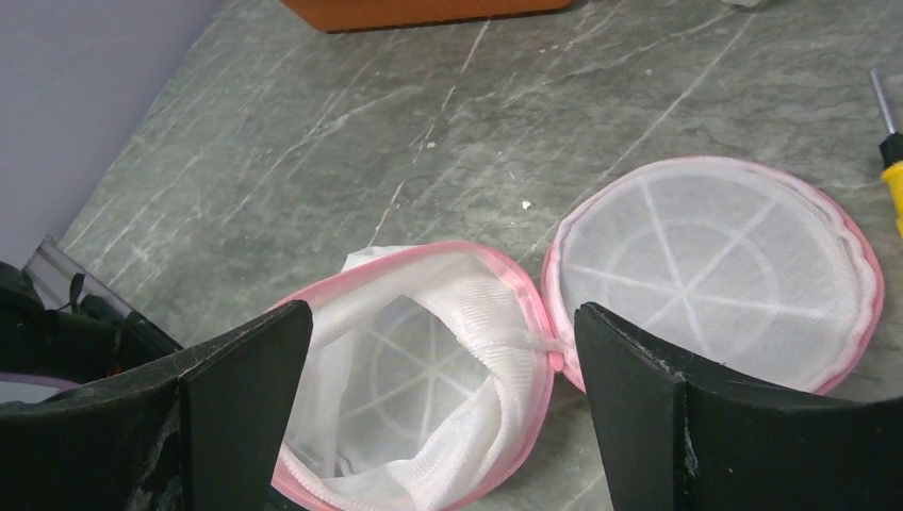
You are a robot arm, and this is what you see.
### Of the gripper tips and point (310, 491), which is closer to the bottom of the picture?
point (310, 491)

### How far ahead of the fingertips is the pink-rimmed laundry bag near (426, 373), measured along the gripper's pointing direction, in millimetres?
approximately 59 millimetres

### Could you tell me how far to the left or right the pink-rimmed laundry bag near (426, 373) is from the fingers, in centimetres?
1.7 centimetres left

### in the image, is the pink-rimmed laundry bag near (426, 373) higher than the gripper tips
no

